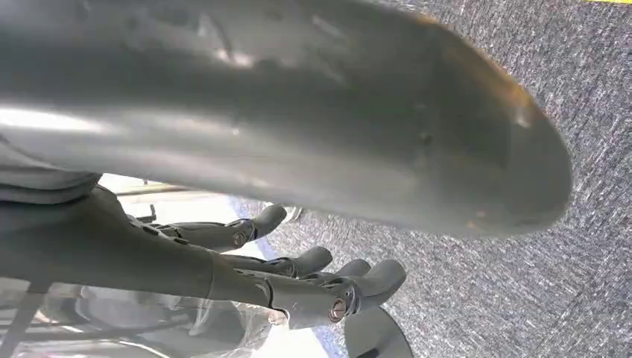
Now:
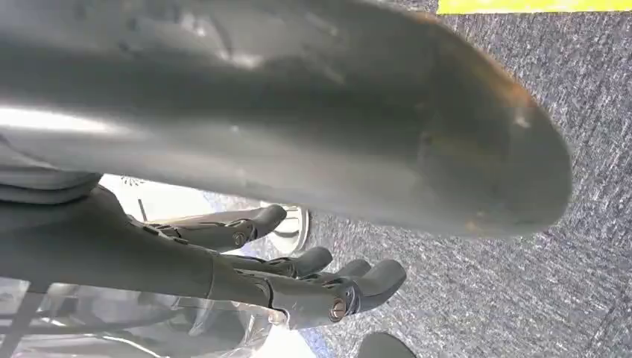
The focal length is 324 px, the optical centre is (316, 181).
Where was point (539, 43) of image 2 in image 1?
[543, 31]
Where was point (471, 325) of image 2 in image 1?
[451, 300]
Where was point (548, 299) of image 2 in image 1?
[524, 280]
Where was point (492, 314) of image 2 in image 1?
[471, 291]
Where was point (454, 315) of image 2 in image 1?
[437, 290]
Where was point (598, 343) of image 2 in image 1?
[564, 322]
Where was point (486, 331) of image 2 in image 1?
[464, 306]
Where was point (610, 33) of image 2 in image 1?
[613, 26]
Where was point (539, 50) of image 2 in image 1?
[543, 38]
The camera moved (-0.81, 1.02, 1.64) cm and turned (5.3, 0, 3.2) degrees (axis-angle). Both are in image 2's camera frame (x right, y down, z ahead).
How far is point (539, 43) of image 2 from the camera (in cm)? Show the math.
Match in image 1: (543, 31)
Lens distortion: small
Without the rotation = (543, 31) rotated by (-5.3, 0, -3.2) degrees = (527, 54)
Parallax in x = 527 - 539 = -12 px
Pixels from centre = 527 - 316 = 211 px
Depth = (focal length * move right - pixels from centre * move ahead) / parallax = (324 * (-0.81) - 211 * 1.64) / (-12) = (-262.44 - 346.04) / (-12) = -608.48 / (-12) = 50.7 cm
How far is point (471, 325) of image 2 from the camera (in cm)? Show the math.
Match in image 1: (451, 300)
Lens distortion: small
Without the rotation = (451, 300) rotated by (-5.3, 0, -3.2) degrees = (464, 327)
Parallax in x = 464 - 471 = -7 px, too small to triangulate
Depth by eye: about 66.1 cm
